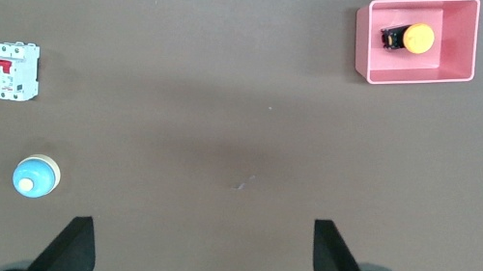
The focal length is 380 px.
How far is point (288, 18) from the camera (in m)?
0.549
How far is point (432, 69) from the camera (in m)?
0.553
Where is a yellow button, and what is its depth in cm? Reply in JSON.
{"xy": [419, 34], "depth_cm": 47.3}
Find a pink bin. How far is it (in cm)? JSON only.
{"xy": [447, 62], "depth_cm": 54.4}
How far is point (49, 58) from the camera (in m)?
0.554
